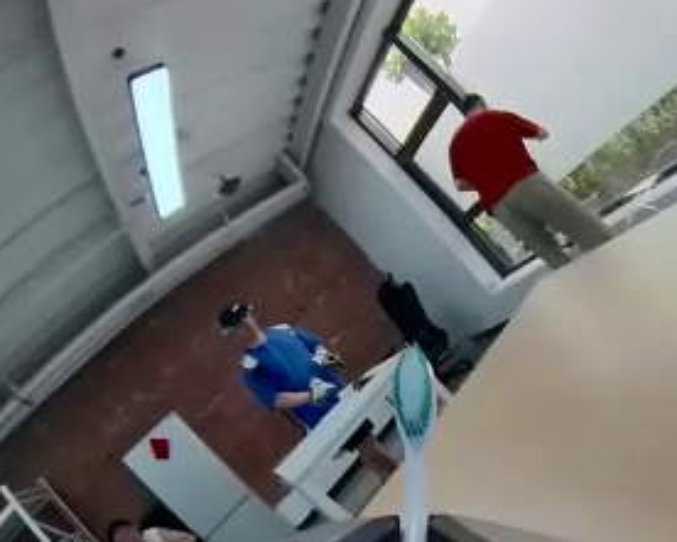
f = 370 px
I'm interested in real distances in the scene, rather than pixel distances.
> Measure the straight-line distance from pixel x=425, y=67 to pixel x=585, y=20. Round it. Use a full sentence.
The distance separating pixel x=425, y=67 and pixel x=585, y=20 is roughly 4 feet.
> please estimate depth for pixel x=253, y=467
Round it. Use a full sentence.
Pixel x=253, y=467 is at a depth of 10 feet.
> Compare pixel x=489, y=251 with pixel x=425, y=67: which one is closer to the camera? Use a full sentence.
From the camera's viewpoint, the closer of pixel x=489, y=251 and pixel x=425, y=67 is pixel x=425, y=67.
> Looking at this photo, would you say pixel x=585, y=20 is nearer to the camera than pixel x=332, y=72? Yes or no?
Yes
